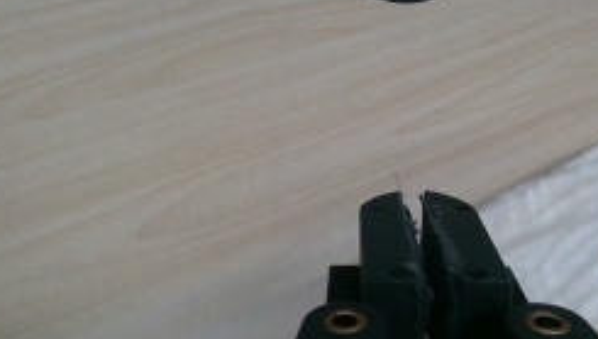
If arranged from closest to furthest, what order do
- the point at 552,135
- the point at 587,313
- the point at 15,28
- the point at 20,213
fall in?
1. the point at 587,313
2. the point at 20,213
3. the point at 552,135
4. the point at 15,28

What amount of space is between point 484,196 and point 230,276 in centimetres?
9.3

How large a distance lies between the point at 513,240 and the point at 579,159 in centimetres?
5.1

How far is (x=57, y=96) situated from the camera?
0.22 m

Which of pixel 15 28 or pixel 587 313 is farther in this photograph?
pixel 15 28

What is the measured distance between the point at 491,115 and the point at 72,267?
162mm

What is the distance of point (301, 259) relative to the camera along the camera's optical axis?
0.17 meters

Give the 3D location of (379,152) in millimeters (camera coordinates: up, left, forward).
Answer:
(6, -31, 198)

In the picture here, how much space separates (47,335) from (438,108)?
157 millimetres

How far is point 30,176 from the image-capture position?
19.1 centimetres

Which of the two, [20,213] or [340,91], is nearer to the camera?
[20,213]

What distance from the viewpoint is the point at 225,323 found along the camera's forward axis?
15.6 cm

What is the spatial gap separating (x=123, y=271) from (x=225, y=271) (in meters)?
0.03

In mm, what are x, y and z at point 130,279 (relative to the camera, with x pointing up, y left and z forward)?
(-34, 50, 166)

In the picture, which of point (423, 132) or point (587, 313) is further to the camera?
point (423, 132)

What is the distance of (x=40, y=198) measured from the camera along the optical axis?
185mm

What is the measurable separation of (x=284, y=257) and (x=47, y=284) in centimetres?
7.0

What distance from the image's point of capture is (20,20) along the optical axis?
24.5 centimetres

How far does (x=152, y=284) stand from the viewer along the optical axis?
165 mm

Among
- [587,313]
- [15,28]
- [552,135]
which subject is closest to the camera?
[587,313]

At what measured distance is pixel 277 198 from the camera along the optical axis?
7.27 inches

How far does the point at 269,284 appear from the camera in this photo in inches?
6.45

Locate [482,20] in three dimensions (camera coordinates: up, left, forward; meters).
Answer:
(0.072, -0.089, 0.252)
